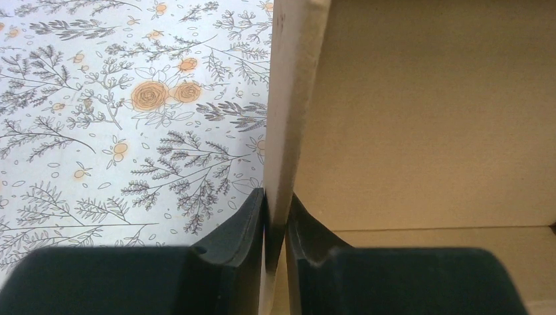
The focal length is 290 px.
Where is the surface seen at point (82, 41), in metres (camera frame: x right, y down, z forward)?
(-0.233, -0.138, 0.340)

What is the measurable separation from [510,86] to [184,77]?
0.939 feet

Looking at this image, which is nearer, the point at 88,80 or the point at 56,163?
the point at 56,163

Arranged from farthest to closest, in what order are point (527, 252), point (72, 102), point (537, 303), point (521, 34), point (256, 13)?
point (256, 13) → point (72, 102) → point (527, 252) → point (537, 303) → point (521, 34)

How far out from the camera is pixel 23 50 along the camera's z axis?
334 mm

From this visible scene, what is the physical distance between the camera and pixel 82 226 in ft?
0.80

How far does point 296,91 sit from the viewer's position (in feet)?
0.26

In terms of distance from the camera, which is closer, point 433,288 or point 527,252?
point 433,288

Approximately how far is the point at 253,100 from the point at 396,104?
0.558 feet

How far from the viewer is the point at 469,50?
5.88 inches

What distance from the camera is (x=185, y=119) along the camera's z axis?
29.1cm

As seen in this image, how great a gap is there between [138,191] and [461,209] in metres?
0.27

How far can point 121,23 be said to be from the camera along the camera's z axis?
354 mm

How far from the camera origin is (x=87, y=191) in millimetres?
259

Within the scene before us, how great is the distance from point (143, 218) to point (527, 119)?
291 mm

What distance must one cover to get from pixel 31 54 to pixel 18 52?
0.68 inches

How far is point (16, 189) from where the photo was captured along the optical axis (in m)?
0.26

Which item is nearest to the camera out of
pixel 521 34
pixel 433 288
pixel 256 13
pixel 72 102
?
pixel 433 288

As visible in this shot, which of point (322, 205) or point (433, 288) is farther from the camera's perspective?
point (322, 205)

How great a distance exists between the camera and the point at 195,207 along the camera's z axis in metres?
0.25

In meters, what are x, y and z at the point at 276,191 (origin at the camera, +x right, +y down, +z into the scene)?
(0.000, 0.012, 0.104)

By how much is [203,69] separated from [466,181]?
274 mm

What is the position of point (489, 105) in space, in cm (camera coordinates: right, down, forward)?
(12.5, -3.0, 16.7)
